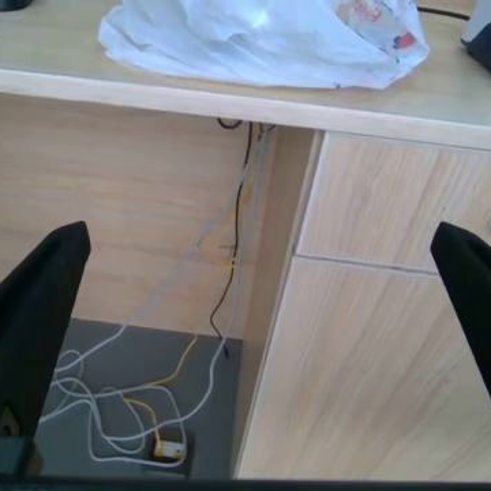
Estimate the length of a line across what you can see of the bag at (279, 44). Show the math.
True size ≈ 25.8 cm
Opposite edges: (102, 44), (426, 44)
Apparent size = 426 - 102 = 324 px
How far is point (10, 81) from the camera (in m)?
0.30
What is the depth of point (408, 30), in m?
0.38
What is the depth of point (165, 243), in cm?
107.0
